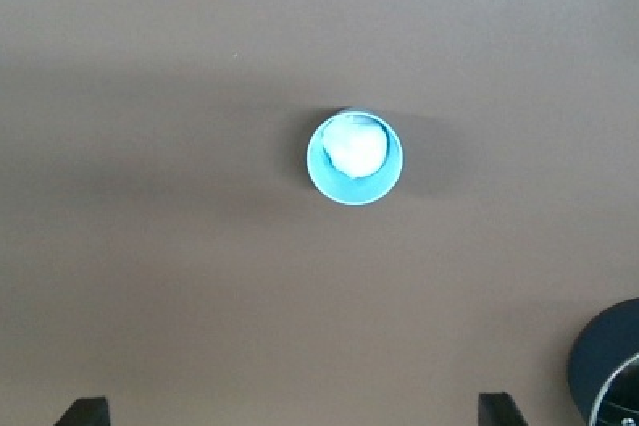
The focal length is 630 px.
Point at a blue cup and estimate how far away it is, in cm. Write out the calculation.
Location: (346, 189)
Opposite edges: (307, 157), (402, 157)
Apparent span = 402 - 307 = 95 px
Physical span ≈ 8.3 cm
Distance = focal length · physical span / apparent span = 630 · 8.3 / 95 = 55.0 cm
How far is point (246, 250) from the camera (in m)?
0.611
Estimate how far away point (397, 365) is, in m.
0.638
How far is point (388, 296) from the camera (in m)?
0.618
